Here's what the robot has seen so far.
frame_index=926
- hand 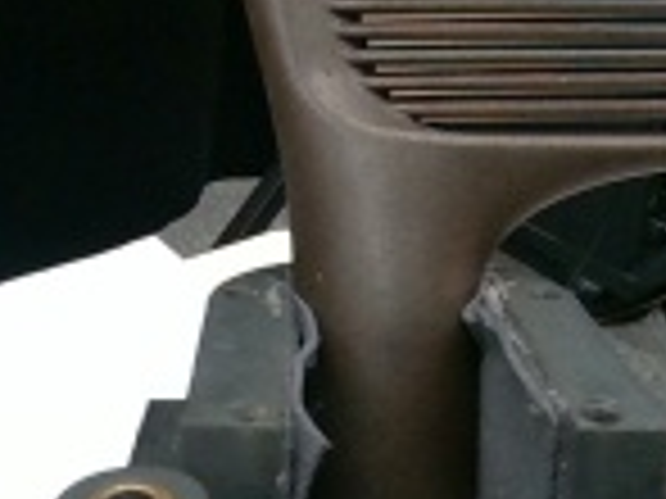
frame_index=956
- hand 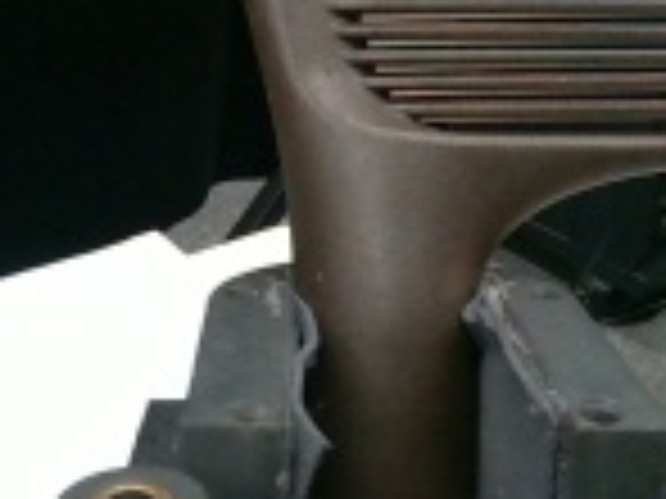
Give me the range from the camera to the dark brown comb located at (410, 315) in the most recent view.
around 94 mm
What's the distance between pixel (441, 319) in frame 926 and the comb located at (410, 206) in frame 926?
around 12 mm
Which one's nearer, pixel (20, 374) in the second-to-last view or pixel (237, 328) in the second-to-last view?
pixel (237, 328) in the second-to-last view
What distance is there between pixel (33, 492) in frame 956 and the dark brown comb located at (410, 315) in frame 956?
around 278 mm
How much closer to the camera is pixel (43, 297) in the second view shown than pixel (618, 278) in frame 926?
1164 mm
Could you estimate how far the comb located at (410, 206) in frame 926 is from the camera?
around 92 mm
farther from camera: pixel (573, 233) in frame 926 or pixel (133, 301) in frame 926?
pixel (573, 233) in frame 926
